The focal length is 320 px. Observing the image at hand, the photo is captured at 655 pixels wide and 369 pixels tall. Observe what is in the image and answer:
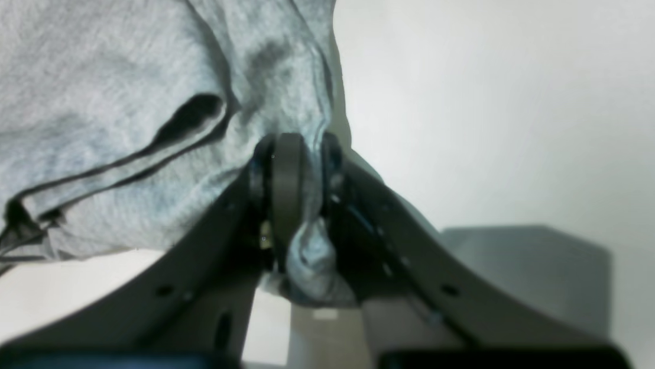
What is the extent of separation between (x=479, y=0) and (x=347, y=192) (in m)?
0.086

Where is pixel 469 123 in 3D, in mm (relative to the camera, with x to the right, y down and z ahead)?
(49, -21, 113)

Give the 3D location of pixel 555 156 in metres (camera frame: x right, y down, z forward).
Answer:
(0.074, -0.009, 0.105)

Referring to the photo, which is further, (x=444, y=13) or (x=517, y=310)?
(x=444, y=13)

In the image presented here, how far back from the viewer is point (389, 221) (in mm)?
76

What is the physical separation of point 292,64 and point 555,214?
0.102m

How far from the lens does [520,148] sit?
0.108 metres

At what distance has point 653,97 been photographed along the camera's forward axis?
0.320 ft

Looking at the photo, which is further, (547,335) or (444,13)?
(444,13)

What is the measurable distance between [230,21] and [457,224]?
111 millimetres

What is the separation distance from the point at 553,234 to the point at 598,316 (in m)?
0.027

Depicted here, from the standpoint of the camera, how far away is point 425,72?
0.385ft

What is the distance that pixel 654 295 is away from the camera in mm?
96

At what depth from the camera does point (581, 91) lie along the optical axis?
0.339 ft

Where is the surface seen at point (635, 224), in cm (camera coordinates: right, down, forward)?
(9.4, 1.2, 9.8)

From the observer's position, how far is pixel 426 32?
0.386ft

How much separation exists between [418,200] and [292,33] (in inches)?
2.98

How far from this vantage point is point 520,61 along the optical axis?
0.356ft

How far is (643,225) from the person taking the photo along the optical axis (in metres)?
0.098

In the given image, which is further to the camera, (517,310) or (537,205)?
(537,205)
